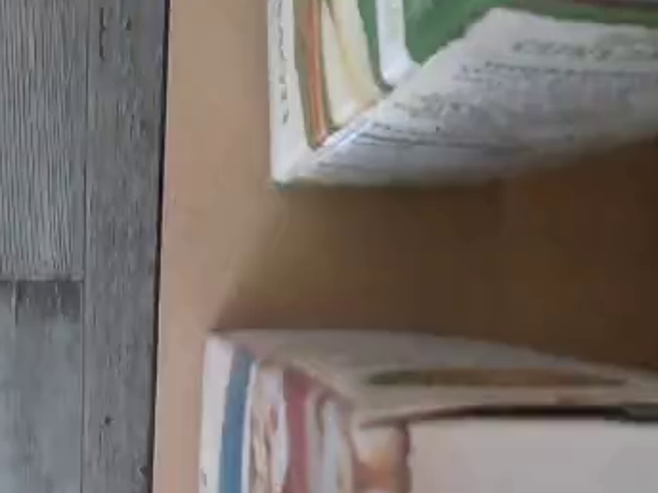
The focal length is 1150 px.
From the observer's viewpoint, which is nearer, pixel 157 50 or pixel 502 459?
pixel 502 459

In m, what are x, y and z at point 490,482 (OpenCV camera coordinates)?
(0.015, 0.023, 0.112)

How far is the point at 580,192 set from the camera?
0.327m

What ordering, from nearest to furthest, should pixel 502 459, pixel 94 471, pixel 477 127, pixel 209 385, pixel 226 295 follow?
1. pixel 502 459
2. pixel 477 127
3. pixel 209 385
4. pixel 226 295
5. pixel 94 471

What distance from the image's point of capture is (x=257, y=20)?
315 mm

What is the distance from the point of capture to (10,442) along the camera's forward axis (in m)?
0.380

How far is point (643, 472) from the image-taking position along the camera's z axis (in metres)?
0.114

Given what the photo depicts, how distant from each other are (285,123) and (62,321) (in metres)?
0.151

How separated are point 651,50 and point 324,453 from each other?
0.191 ft

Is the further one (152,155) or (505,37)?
(152,155)

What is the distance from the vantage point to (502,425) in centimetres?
11.3

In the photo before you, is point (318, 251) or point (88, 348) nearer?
point (318, 251)

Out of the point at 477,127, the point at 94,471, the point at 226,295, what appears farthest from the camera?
the point at 94,471

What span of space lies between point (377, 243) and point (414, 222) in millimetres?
12

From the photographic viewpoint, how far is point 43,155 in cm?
38.7

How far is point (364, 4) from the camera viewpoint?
0.562 ft

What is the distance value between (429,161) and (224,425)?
0.071m

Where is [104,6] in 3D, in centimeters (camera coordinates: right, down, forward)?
(-7.7, -8.2, 39.2)

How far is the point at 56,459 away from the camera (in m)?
0.382

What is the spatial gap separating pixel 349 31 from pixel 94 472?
0.242 metres

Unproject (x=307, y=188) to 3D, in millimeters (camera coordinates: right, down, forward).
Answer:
(-6, -16, 316)

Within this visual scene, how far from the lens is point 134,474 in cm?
38.6

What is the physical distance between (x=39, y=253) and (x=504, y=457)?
29.6 centimetres
